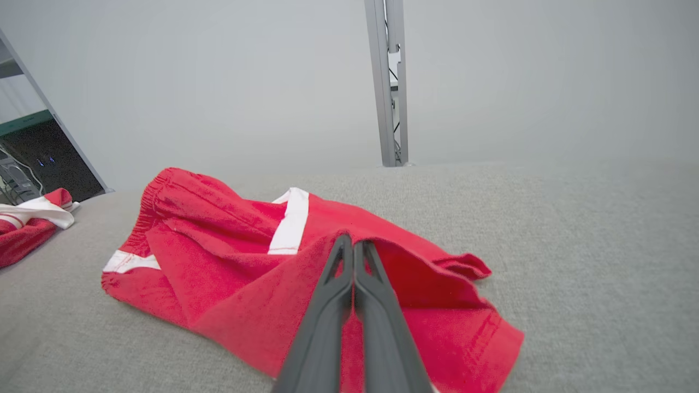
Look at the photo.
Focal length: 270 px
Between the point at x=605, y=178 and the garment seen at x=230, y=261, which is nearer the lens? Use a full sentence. Of the garment seen at x=230, y=261 and the point at x=605, y=178, the one in front from the camera's view is the garment seen at x=230, y=261.
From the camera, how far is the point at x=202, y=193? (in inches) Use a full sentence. The point at x=202, y=193 appears at a camera distance of 8.9 in.
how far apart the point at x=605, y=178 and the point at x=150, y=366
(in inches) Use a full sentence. The vector from the point at x=605, y=178 to the point at x=150, y=366 has a length of 17.9 in.
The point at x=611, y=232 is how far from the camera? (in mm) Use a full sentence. Seen from the camera, the point at x=611, y=232 lies at a depth of 217 mm.
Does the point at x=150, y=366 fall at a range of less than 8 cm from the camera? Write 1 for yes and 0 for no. 0
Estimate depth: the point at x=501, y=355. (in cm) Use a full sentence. Seen from the camera, the point at x=501, y=355 lies at a depth of 13.3 cm.
